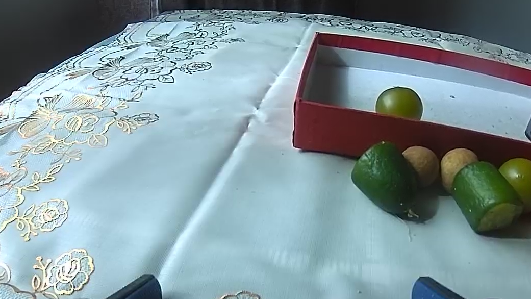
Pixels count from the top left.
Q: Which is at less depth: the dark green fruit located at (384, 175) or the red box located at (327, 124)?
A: the dark green fruit
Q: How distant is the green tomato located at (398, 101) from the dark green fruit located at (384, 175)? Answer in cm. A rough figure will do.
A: 8 centimeters
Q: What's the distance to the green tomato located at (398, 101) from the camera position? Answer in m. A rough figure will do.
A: 0.25 meters
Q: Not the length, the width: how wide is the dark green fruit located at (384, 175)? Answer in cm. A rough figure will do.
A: 4 centimeters
